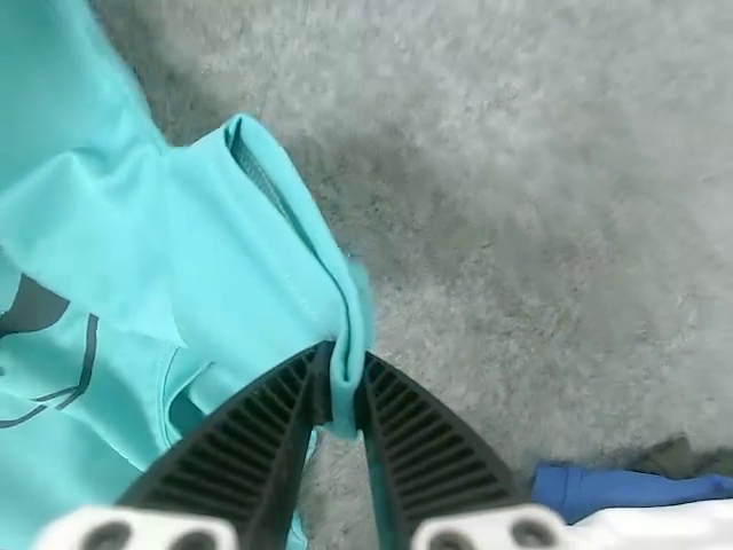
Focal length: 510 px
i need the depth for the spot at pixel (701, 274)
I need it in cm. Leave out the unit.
31.3
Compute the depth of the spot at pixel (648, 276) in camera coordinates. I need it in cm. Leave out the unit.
30.6
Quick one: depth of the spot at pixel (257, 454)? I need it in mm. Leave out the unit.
94
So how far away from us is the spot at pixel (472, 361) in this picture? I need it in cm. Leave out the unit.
29.0
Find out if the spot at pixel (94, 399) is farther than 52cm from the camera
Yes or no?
no
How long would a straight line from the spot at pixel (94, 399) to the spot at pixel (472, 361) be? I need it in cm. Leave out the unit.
18.8
